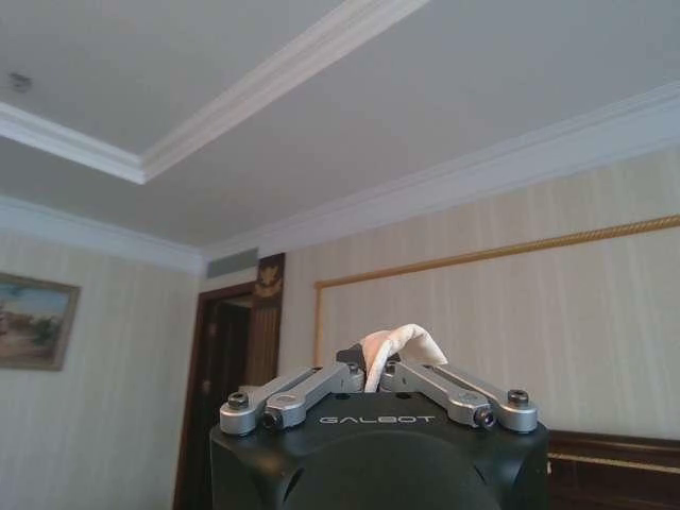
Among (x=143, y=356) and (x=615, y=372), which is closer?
(x=615, y=372)

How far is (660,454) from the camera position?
1397 millimetres

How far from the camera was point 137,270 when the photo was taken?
11.295 ft

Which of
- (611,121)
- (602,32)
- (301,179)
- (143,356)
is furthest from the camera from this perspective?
(143,356)

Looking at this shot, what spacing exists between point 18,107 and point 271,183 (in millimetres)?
1301

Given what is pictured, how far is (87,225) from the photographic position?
10.484 ft

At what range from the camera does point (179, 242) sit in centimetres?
368.4

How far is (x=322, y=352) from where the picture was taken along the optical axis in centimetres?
261.0

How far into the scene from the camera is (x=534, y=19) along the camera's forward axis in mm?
1361

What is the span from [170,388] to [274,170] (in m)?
2.19

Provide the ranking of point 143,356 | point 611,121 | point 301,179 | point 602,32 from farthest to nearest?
1. point 143,356
2. point 301,179
3. point 611,121
4. point 602,32

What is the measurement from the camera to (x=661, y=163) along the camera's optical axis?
1.67 metres

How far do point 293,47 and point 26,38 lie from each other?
3.443 feet

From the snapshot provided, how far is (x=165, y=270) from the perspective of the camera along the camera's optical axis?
3616 mm

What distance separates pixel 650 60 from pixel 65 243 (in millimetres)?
3585

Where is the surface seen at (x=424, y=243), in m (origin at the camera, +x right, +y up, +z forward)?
(0.451, 0.092, 2.307)

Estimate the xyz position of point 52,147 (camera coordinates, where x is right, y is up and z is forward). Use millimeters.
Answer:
(-1549, 606, 2222)

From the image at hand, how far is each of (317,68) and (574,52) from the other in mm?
935

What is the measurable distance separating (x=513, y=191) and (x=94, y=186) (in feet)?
8.12

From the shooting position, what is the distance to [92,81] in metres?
1.86

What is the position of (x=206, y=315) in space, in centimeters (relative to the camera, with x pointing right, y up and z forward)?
(-119.5, -48.0, 369.0)

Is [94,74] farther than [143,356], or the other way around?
[143,356]

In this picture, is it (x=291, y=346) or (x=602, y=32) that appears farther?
(x=291, y=346)
